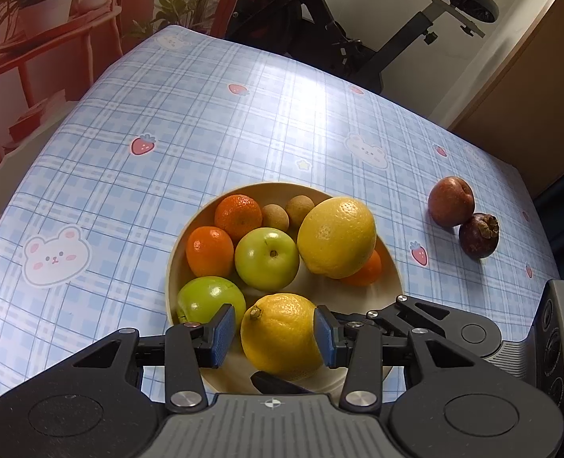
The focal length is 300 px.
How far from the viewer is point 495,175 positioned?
1.662 ft

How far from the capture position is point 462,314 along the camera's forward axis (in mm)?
176

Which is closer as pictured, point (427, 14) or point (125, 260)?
point (125, 260)

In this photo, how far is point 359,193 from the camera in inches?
12.91

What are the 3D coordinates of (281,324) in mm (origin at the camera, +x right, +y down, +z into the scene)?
(0, 49, 148)

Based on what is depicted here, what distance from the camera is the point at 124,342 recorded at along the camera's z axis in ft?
0.26

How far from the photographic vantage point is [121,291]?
0.20 meters

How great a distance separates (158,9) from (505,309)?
1048 mm

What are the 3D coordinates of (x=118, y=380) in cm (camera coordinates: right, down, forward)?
(-4.1, 3.8, 6.0)

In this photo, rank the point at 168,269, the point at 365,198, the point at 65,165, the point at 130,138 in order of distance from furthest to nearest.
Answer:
1. the point at 365,198
2. the point at 130,138
3. the point at 65,165
4. the point at 168,269

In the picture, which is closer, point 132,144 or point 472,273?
point 132,144

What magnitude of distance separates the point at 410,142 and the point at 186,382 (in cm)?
46.6

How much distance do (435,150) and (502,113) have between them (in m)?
0.33

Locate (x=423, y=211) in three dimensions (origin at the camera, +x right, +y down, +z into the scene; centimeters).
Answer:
(18.2, -2.3, 35.3)

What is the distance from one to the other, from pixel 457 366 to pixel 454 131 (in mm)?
765

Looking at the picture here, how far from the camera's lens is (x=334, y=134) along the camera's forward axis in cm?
37.0

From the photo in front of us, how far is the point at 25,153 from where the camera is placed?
54.4 cm

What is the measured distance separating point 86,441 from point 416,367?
86mm

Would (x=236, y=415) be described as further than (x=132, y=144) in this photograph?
No

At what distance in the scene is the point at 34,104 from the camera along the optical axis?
490 millimetres

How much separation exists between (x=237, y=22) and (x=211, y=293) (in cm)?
122.7

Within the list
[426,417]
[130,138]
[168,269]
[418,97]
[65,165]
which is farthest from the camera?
[418,97]

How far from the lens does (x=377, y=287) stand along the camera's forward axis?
0.26 meters
